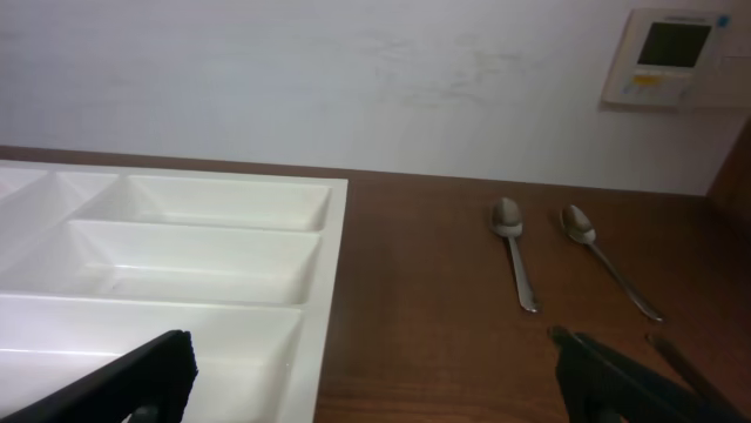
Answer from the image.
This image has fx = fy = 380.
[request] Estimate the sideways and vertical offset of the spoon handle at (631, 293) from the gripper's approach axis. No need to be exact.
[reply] right 11in, down 7in
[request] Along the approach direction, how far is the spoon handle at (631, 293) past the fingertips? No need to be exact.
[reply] approximately 10in
